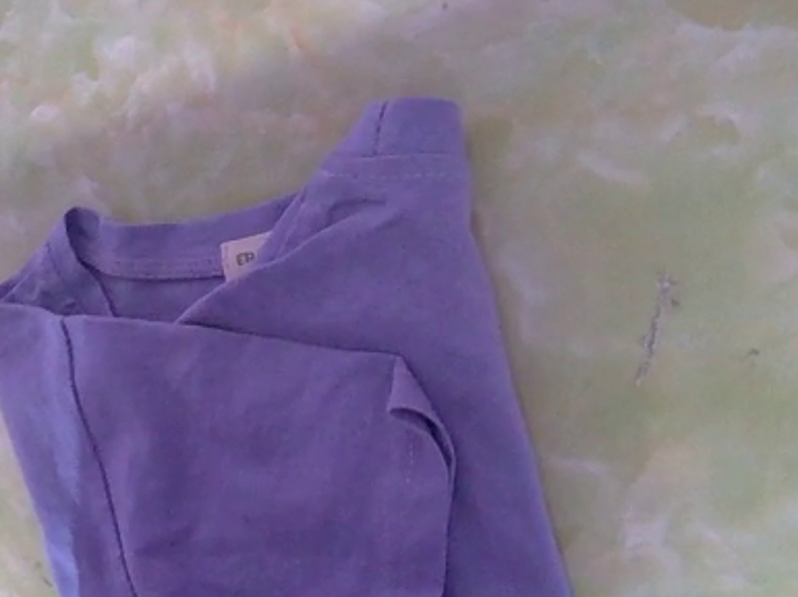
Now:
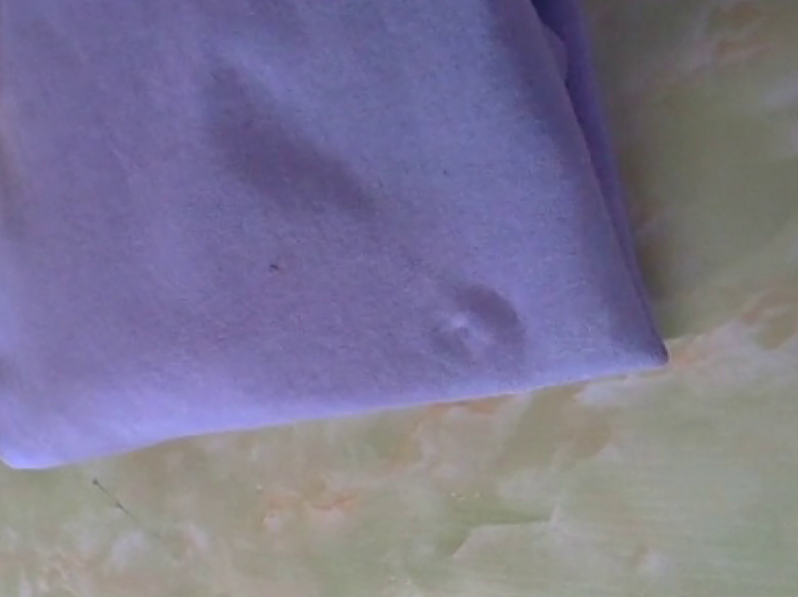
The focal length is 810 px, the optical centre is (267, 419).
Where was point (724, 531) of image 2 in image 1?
out of view
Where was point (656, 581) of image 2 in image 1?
out of view
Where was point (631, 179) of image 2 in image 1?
out of view
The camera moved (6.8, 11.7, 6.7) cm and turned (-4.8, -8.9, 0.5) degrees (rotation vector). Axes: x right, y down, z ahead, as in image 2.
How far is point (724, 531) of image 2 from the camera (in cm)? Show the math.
Same point in image 1: out of view, so can't triangulate
Estimated depth ≈ 15.4 cm
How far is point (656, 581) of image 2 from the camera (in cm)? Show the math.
Same point in image 1: out of view, so can't triangulate
Estimated depth ≈ 16.4 cm
